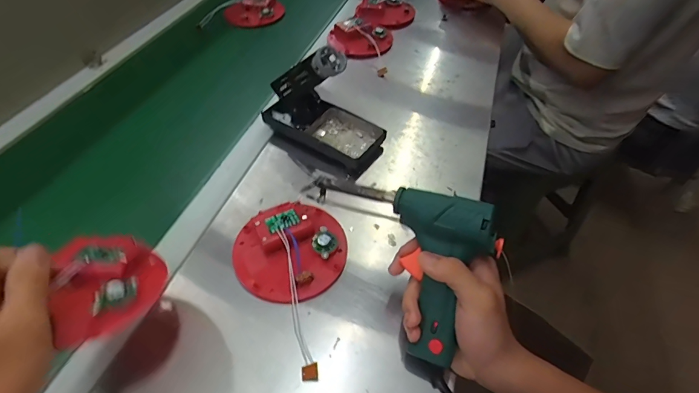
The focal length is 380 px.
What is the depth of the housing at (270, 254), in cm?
40.9
